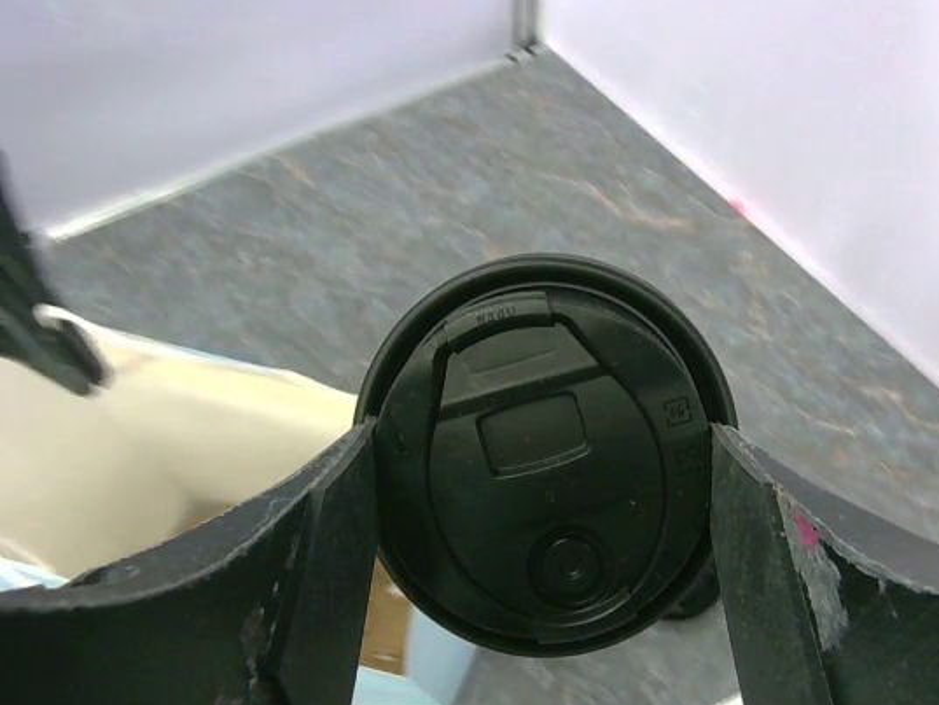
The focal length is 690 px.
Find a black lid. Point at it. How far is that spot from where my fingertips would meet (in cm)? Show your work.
Where the fingertips would meet: at (547, 445), depth ≈ 14.9 cm
Black lid: at (546, 396), depth ≈ 14.1 cm
Ahead = object depth - fingertip depth = 14.1 - 14.9 = -0.8 cm
Right of the fingertips ≈ 0.0 cm
Down from the fingertips ≈ -1.1 cm
Distance = √(ahead² + right² + down²) = √((-0.8)² + 0.0² + (-1.1)²) = 1.4 cm
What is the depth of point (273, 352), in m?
0.63
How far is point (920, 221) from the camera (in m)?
0.60
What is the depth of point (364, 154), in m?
0.78
